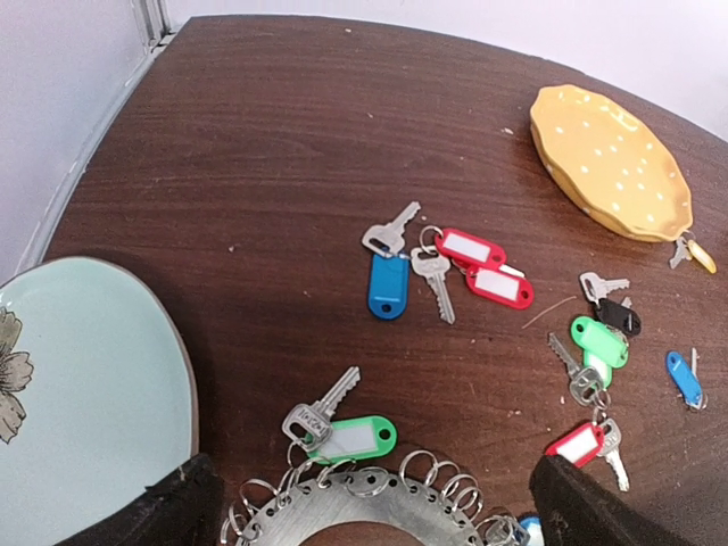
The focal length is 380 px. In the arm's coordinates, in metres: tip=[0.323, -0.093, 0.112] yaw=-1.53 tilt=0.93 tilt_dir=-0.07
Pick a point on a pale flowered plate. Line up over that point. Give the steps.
Pale flowered plate: pixel (80, 398)
Going straight down, the gripper lands at: (352, 475)
Error right in the image ~ -0.160 m
Error up in the image ~ 0.023 m
Image right, in the arm's axes = (cos(yaw), sin(yaw)) = (cos(-1.53), sin(-1.53)) = (0.041, -0.999)
Image up, in the arm's axes = (-sin(yaw), cos(yaw)) = (0.999, 0.041)
Move = error right * image right + error up * image up = -0.160 * (0.041, -0.999) + 0.023 * (0.999, 0.041) = (0.016, 0.161) m
Goal = tip + move = (0.323, -0.093) + (0.016, 0.161) = (0.339, 0.068) m
Length of the move = sqrt(0.016**2 + 0.161**2) = 0.162 m
Lined up before moving (within 0.02 m)? 0.162 >= 0.02, so no
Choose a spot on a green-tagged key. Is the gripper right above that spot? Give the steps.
Green-tagged key: pixel (341, 438)
Going straight down, the gripper lands at: (352, 475)
Error right in the image ~ -0.005 m
Error up in the image ~ 0.020 m
Image right, in the arm's axes = (cos(yaw), sin(yaw)) = (cos(-1.53), sin(-1.53)) = (0.041, -0.999)
Image up, in the arm's axes = (-sin(yaw), cos(yaw)) = (0.999, 0.041)
Move = error right * image right + error up * image up = -0.005 * (0.041, -0.999) + 0.020 * (0.999, 0.041) = (0.020, 0.006) m
Goal = tip + move = (0.323, -0.093) + (0.020, 0.006) = (0.343, -0.087) m
Length of the move = sqrt(0.020**2 + 0.006**2) = 0.021 m
Lined up (within 0.02 m)? 0.021 >= 0.02, so no
